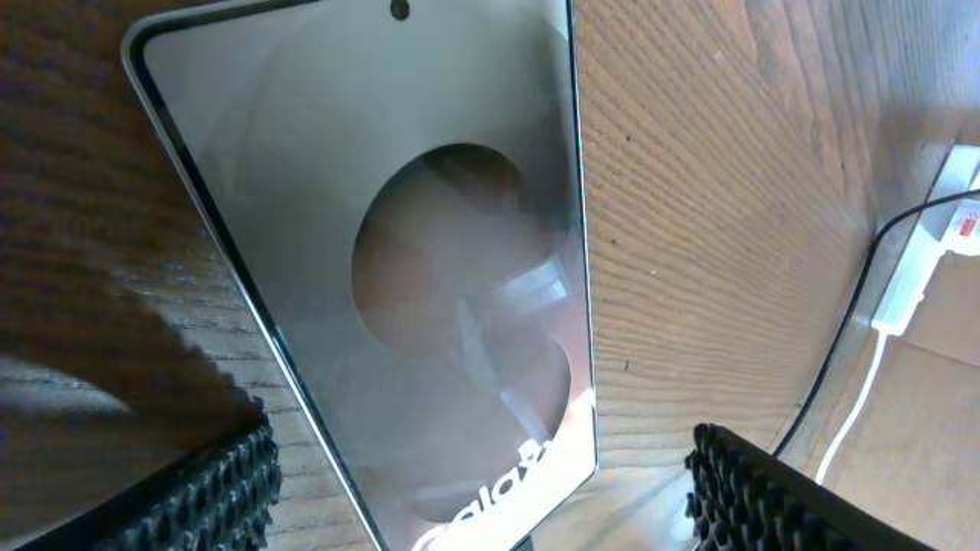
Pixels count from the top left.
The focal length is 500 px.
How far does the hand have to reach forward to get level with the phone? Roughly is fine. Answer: 13 mm.
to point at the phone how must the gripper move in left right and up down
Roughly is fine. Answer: Left: 20 mm, up: 59 mm.
